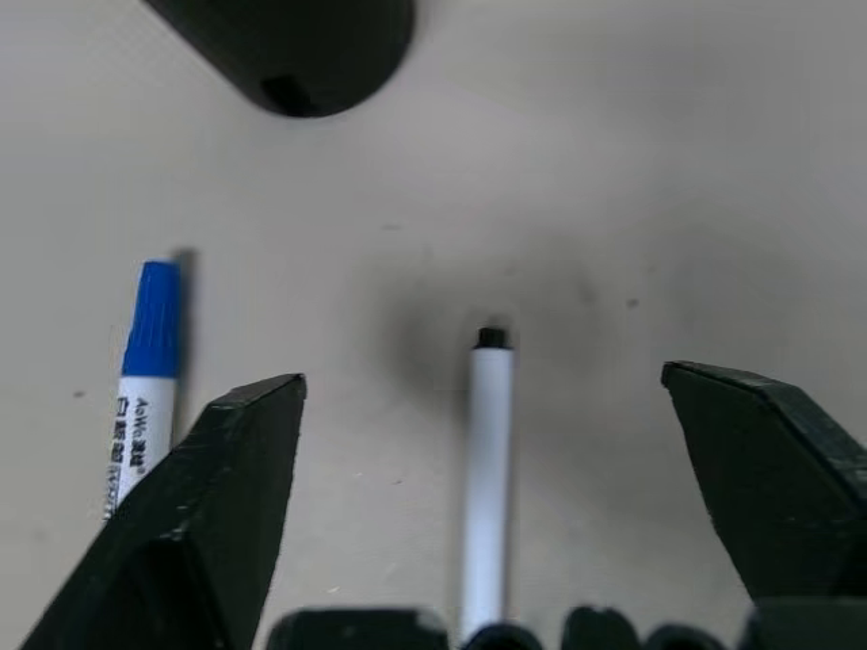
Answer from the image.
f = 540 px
What's the biggest dimension of the blue cap? 3.1cm.
The blue cap — depth? 14.2cm.
